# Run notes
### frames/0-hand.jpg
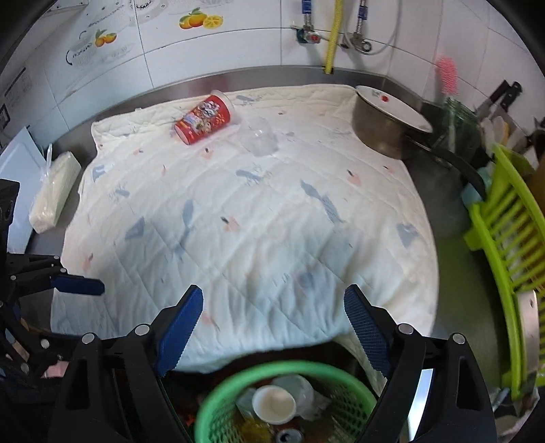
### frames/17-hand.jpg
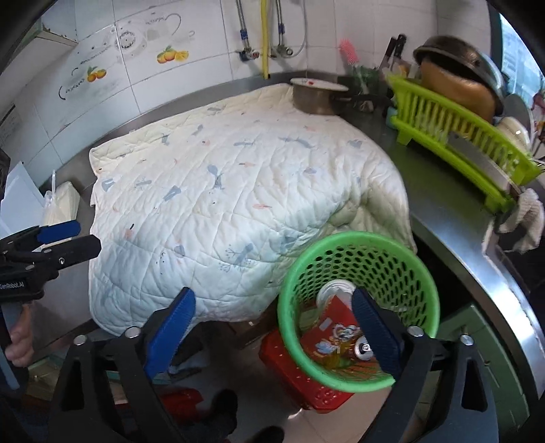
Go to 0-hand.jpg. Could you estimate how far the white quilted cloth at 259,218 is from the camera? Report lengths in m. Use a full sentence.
The camera is 0.278 metres from the white quilted cloth at 259,218.
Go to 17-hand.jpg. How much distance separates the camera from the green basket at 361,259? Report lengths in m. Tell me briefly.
I'd estimate 0.387 metres.
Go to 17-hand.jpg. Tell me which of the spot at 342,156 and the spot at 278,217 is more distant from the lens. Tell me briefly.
The spot at 342,156 is deeper.
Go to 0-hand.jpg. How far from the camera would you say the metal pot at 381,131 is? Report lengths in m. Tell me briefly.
Depth: 0.321 metres.
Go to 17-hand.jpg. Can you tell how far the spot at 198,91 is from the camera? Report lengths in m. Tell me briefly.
Around 0.523 metres.
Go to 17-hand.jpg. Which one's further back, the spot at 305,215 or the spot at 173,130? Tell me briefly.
I'd go with the spot at 173,130.
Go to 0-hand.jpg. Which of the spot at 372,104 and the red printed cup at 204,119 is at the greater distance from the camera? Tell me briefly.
The red printed cup at 204,119 is farther.
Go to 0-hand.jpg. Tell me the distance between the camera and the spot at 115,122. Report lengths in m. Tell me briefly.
About 0.368 metres from the camera.
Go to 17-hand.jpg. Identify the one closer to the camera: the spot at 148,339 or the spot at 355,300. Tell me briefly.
Going with the spot at 148,339.
